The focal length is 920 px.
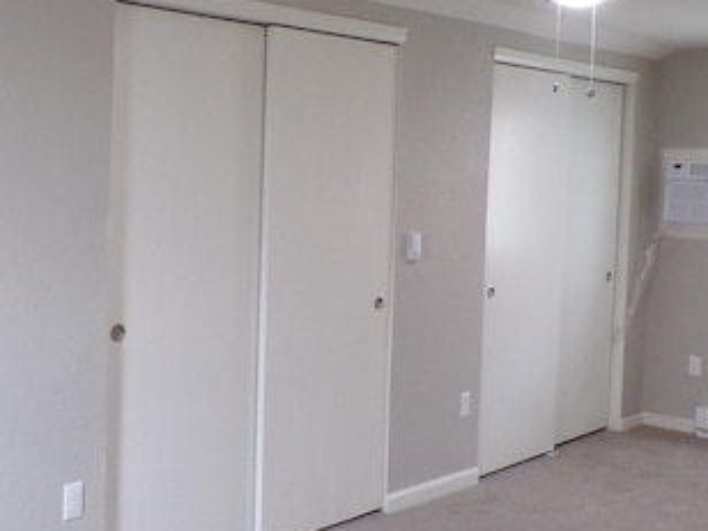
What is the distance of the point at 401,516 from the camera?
4106mm

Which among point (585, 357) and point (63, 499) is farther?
point (585, 357)

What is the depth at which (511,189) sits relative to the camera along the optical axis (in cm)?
470

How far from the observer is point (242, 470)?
3.53 meters

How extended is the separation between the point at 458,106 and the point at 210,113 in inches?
56.2

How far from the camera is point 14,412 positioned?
269 cm

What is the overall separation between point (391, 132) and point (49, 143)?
1663 mm

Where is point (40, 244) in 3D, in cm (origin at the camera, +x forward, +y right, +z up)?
(270, -95, 6)

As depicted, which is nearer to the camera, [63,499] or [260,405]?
[63,499]

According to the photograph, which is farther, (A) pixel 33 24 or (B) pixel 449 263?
(B) pixel 449 263

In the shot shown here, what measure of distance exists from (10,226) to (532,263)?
2.99m

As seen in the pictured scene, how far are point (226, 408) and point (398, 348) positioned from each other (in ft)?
3.14

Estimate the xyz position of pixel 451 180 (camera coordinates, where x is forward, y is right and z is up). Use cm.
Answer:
(428, 43, 39)

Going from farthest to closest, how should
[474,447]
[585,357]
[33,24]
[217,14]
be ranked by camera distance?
[585,357] → [474,447] → [217,14] → [33,24]

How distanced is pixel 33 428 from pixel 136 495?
0.55 metres

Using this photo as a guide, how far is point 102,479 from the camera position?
2.97 meters

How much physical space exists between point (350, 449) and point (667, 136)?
3.04 m

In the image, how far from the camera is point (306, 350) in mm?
3690

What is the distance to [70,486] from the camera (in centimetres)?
288

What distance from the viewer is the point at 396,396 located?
13.5ft

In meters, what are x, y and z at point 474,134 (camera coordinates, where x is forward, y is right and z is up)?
(4.36, 0.55, 0.61)

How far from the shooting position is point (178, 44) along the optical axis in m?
3.09

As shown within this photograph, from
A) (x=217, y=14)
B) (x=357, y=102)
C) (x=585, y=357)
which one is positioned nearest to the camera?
(x=217, y=14)
